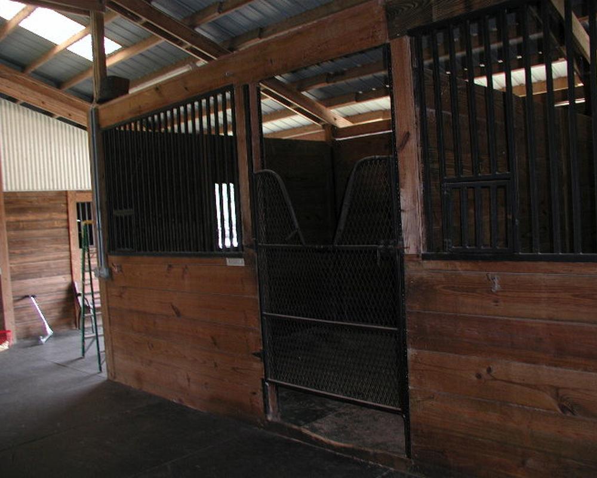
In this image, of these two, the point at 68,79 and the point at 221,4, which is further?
the point at 68,79

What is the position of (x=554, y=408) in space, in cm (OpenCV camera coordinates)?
(86, 57, 188)

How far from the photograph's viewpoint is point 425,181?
216 centimetres

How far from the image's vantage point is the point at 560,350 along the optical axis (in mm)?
1853

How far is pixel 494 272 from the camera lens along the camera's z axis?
6.51 feet

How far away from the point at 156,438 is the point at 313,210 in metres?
2.30

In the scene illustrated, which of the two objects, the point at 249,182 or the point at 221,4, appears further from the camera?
the point at 221,4

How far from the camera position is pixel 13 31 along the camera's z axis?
5.55 metres

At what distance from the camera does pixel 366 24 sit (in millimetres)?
2277

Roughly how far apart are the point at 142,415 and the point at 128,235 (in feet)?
3.92

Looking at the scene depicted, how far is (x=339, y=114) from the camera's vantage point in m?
6.61

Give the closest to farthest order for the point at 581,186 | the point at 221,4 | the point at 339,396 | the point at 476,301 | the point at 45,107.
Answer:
the point at 476,301
the point at 339,396
the point at 581,186
the point at 221,4
the point at 45,107

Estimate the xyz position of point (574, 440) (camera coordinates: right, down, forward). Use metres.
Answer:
(0.91, 0.67, 1.85)

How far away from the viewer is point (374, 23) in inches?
88.4

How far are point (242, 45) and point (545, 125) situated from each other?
2.85 metres

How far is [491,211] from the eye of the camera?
6.56ft

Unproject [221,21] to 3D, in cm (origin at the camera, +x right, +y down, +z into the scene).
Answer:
(-67, -190, 489)

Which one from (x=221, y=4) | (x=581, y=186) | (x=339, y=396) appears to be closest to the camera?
(x=339, y=396)

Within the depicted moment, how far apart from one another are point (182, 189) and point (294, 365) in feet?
3.94

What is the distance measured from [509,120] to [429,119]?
36cm

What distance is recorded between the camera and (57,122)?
22.3ft

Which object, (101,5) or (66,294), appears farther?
(66,294)

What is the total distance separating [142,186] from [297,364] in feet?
5.05
